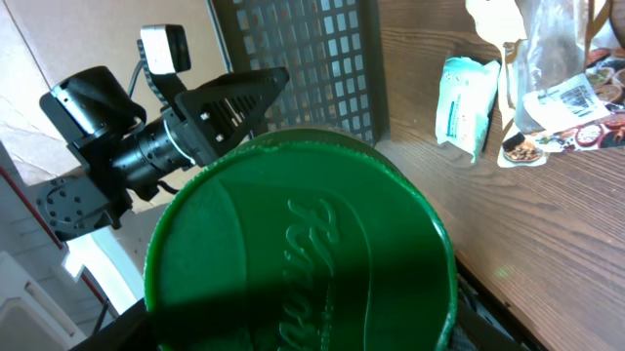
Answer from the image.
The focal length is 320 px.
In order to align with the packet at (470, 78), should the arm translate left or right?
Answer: Right!
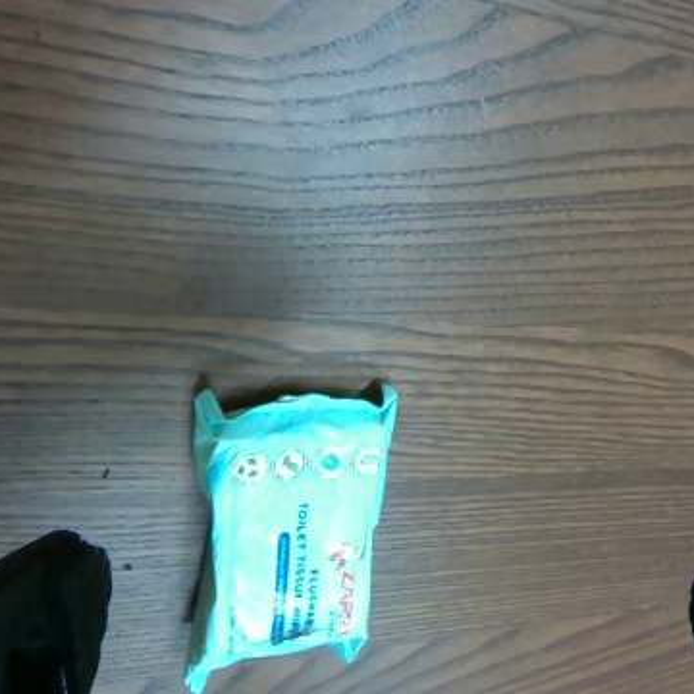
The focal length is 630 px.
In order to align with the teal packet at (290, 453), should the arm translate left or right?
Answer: Left!
